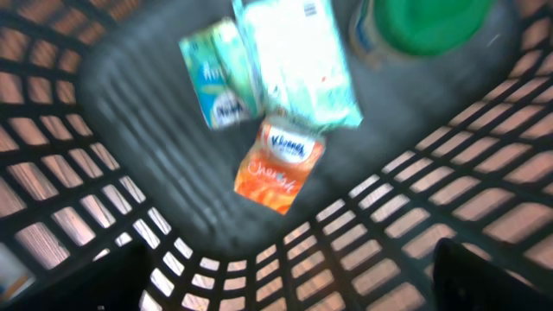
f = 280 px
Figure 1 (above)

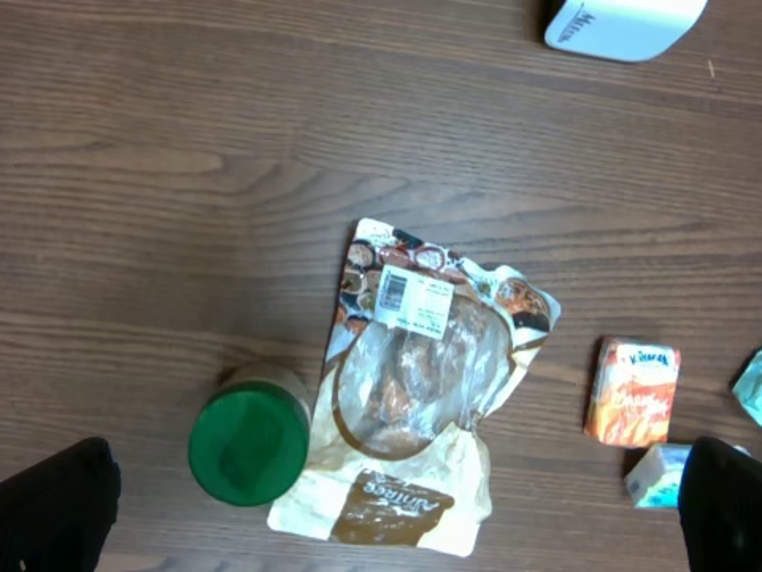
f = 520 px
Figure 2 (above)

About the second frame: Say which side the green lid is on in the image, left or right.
Left
